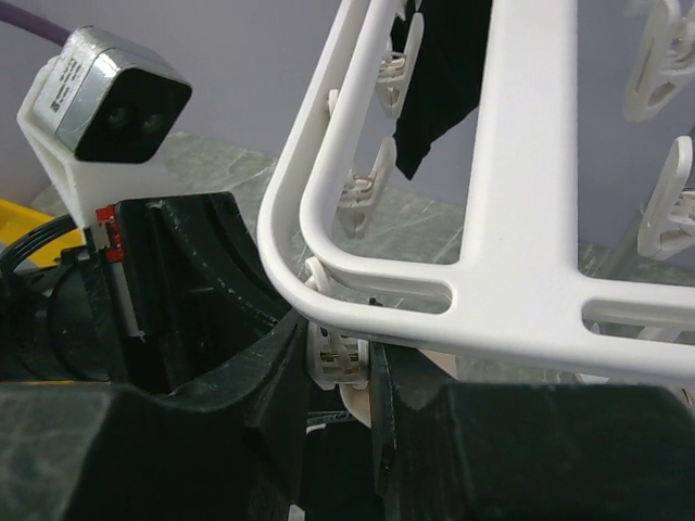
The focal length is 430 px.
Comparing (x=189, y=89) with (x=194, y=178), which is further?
(x=194, y=178)

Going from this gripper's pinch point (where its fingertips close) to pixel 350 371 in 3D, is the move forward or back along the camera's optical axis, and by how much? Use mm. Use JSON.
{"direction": "back", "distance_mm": 20}

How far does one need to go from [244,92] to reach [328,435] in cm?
62.5

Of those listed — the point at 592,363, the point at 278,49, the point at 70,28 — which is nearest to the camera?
the point at 592,363

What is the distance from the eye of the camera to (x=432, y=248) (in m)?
0.62

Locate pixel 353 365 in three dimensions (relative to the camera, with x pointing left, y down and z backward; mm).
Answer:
(1, 32, -129)

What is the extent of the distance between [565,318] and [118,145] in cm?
16.3

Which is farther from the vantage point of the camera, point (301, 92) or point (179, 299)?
point (301, 92)

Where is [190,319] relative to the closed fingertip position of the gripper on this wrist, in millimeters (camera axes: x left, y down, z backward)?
(60, 6, -18)

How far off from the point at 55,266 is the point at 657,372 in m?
0.23

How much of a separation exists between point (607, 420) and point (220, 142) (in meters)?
0.86

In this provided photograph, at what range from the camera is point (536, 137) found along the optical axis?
12.1 cm

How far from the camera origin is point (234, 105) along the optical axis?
0.72m

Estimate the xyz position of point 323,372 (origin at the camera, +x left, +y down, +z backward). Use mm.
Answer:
(10, 35, -129)

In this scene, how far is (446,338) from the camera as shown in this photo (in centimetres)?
9.6

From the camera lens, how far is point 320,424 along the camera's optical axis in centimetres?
18.0

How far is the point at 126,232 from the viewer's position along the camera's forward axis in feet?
0.50

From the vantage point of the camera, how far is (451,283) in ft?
0.33

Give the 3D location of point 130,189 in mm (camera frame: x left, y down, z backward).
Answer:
(91, -28, -172)

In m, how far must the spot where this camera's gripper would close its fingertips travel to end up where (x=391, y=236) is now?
0.50

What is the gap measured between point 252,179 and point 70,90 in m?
0.61

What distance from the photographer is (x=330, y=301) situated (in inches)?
4.12

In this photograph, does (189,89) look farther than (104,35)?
Yes

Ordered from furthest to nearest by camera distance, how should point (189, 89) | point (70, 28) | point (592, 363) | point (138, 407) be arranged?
point (70, 28) → point (189, 89) → point (592, 363) → point (138, 407)

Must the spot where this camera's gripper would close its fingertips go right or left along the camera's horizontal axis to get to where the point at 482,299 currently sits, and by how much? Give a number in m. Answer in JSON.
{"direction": "right", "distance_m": 0.035}

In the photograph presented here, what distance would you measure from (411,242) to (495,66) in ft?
1.63

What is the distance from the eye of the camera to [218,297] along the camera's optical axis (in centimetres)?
17.0
